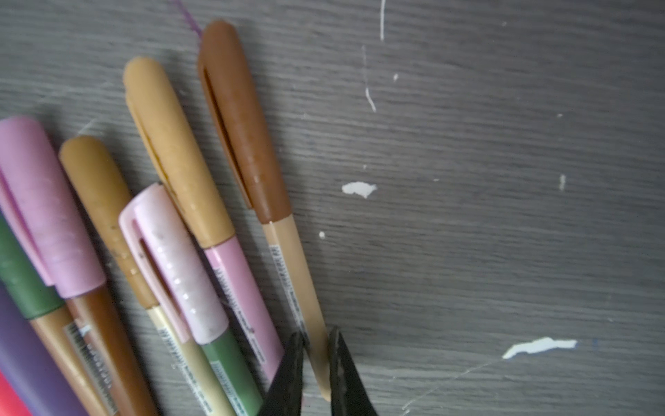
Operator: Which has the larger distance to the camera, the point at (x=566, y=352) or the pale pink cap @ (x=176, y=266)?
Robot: Comparing the point at (x=566, y=352) with the pale pink cap @ (x=176, y=266), the object at greater depth is the point at (x=566, y=352).
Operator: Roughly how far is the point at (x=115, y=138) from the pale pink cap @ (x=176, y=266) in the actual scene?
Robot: The distance from the point at (x=115, y=138) to the pale pink cap @ (x=176, y=266) is 49 mm.
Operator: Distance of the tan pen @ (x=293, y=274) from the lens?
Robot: The z-distance from the camera to the tan pen @ (x=293, y=274) is 84 mm.
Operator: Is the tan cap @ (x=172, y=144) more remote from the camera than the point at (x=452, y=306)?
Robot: nope
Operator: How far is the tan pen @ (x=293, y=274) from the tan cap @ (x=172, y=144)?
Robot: The straight-line distance between the tan pen @ (x=293, y=274) and the tan cap @ (x=172, y=144) is 57 mm.
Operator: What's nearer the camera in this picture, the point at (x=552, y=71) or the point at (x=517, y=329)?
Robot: Checking the point at (x=552, y=71) against the point at (x=517, y=329), the one with less depth is the point at (x=552, y=71).
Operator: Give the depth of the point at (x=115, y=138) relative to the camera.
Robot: The z-distance from the camera to the point at (x=115, y=138) is 85 mm.
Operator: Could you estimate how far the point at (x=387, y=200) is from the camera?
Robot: The distance between the lens and the point at (x=387, y=200) is 92 mm.
